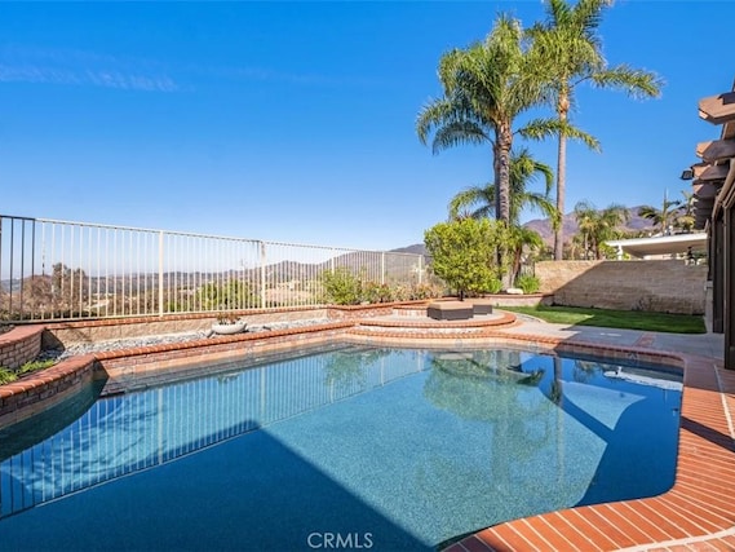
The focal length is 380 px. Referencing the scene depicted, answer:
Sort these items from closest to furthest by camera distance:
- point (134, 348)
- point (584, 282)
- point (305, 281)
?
1. point (134, 348)
2. point (305, 281)
3. point (584, 282)

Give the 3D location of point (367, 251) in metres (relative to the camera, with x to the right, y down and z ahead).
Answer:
(-0.01, -0.96, 14.76)

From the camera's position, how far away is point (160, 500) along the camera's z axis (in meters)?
3.03

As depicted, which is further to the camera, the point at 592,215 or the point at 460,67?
the point at 592,215

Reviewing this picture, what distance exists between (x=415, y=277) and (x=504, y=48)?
31.3ft

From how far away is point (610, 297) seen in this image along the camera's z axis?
16.7 m

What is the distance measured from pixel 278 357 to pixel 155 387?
9.37 feet

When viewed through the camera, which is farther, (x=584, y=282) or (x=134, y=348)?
(x=584, y=282)

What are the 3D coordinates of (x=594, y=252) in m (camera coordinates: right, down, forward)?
(24.66, -2.52, 41.38)

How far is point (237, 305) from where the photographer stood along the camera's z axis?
11.1 metres

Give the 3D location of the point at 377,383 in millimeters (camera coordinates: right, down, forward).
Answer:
(179, 1905, 6718)

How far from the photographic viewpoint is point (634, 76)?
16319mm

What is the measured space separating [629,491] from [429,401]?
283 cm

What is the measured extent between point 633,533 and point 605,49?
830 inches

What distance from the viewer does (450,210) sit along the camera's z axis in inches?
741

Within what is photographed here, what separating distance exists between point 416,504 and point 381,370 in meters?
4.64

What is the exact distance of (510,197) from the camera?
18.8m

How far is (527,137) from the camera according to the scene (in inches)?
643

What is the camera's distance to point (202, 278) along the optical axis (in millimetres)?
10481

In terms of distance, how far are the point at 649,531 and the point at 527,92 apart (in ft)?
51.8

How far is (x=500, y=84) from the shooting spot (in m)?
14.8

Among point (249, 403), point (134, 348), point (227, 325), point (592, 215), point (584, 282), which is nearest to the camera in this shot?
point (249, 403)

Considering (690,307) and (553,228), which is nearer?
(690,307)
